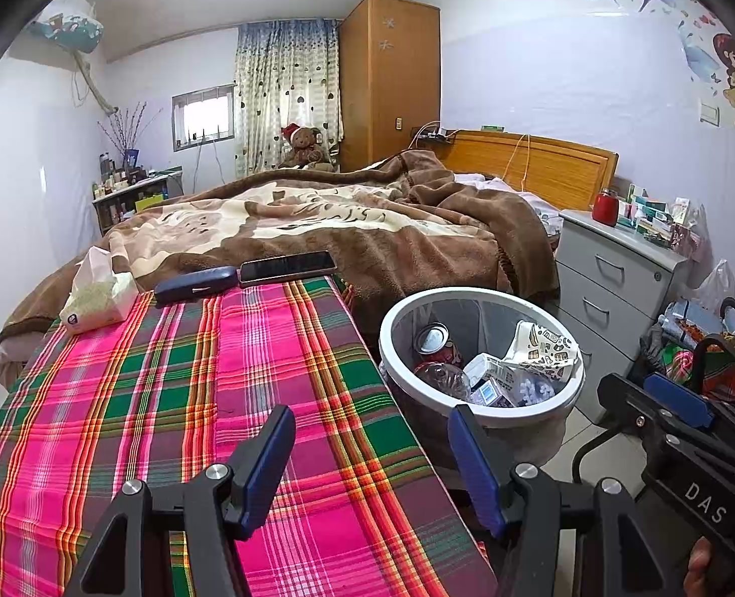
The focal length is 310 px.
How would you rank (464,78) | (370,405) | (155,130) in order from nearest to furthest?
(370,405), (464,78), (155,130)

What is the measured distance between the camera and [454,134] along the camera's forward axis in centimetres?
172.1

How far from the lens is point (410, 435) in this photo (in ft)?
0.736

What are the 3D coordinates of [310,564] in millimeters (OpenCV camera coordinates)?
(-36, 157, 132)

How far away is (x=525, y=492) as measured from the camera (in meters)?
0.061

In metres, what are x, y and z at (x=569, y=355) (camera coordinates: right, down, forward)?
(0.217, 0.056, 0.277)

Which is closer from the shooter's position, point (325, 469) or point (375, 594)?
point (375, 594)

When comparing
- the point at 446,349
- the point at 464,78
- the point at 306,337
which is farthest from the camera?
the point at 464,78

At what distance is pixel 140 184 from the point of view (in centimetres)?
178.1

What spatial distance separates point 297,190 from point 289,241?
0.853m

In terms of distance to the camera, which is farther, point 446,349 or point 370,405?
point 446,349

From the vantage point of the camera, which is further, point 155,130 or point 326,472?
point 155,130

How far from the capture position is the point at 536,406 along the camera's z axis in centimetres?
23.0

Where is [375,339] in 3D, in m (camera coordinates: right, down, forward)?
(0.020, 0.098, 0.729)

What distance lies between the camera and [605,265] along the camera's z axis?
655 mm

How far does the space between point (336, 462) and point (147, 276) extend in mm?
682

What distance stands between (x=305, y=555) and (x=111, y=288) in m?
0.471

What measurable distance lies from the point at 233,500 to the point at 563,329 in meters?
0.390

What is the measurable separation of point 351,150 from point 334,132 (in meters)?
0.320

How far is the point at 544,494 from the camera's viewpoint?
0.189 ft

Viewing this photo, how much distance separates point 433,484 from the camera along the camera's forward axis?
18.4cm

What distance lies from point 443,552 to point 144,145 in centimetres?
308.2

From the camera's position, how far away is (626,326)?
0.612 m
